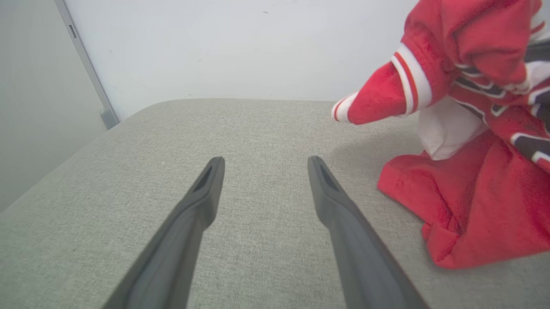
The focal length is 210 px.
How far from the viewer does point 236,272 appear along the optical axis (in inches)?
6.73

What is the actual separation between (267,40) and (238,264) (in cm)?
56.4

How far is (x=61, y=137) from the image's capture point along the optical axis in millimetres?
623

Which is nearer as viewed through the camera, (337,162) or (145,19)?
(337,162)

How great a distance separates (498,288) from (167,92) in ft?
2.757

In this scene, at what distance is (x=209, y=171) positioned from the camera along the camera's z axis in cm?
9.4

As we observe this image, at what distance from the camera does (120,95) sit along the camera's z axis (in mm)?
757

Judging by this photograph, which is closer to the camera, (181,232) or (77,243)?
(181,232)

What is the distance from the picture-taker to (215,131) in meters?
0.344

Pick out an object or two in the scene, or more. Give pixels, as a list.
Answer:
- garment [473,171]

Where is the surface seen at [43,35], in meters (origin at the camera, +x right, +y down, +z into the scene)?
(-0.641, -0.315, 0.544)

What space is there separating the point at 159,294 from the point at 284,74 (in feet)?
2.068

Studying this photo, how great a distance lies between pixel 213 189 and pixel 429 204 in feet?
0.644

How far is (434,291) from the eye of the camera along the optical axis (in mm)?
153

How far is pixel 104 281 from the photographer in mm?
170

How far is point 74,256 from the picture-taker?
18.7 centimetres

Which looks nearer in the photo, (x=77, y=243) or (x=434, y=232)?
(x=434, y=232)

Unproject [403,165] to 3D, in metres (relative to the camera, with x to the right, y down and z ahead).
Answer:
(0.131, 0.017, 0.208)
